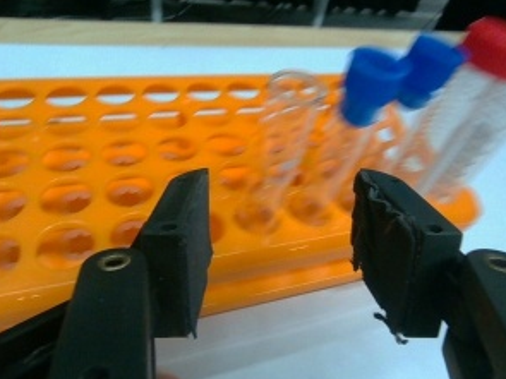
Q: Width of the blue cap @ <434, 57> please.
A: 0.5 inches
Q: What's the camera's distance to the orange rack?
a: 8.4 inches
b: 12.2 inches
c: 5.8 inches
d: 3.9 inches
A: c
